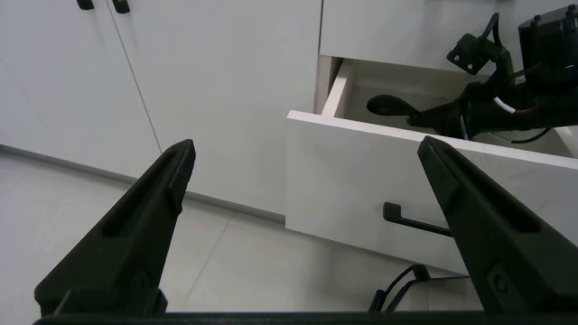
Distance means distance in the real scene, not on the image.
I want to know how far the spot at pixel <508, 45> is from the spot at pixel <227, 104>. Approx. 0.462 meters
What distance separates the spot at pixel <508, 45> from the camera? Approx. 0.396 meters
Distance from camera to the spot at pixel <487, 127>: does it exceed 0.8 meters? No
